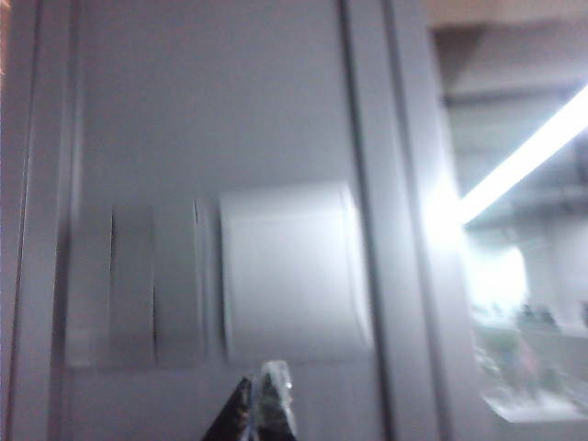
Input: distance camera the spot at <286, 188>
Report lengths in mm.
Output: 301 millimeters
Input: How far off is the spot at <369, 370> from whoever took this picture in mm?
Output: 270 millimeters
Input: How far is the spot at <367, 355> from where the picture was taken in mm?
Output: 271 millimeters
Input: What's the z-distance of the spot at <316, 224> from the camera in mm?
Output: 292 millimeters
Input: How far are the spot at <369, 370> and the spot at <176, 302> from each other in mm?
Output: 138 millimeters
